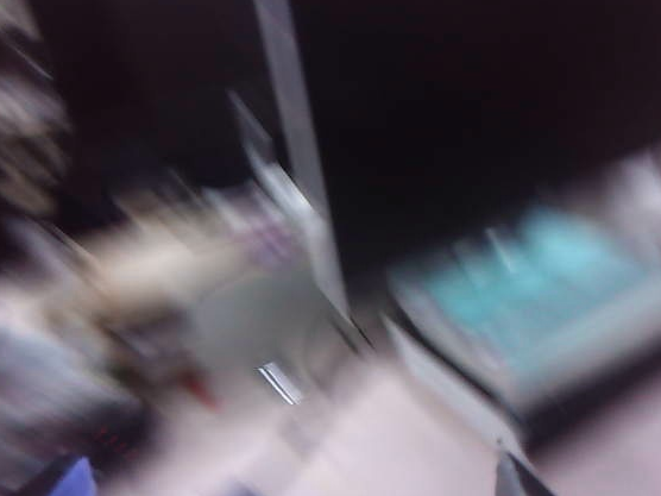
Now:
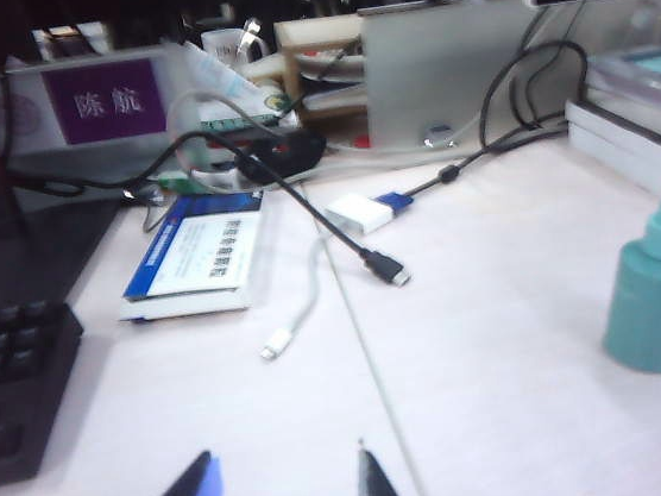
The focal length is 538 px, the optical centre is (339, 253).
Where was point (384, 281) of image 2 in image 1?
out of view
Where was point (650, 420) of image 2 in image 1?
out of view
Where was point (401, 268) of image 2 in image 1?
out of view
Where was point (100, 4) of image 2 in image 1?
out of view
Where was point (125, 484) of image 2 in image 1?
out of view
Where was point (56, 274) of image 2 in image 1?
out of view
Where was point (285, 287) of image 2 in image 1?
out of view
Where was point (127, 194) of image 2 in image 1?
out of view
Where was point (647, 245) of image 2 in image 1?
out of view
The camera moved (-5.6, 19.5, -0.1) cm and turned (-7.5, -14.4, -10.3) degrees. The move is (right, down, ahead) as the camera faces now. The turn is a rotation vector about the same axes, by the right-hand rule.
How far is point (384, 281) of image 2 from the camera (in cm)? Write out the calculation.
Match in image 1: out of view, so can't triangulate
Depth by eye ≈ 43.5 cm
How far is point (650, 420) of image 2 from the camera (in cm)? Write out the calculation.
Match in image 1: out of view, so can't triangulate
Depth by eye ≈ 29.7 cm
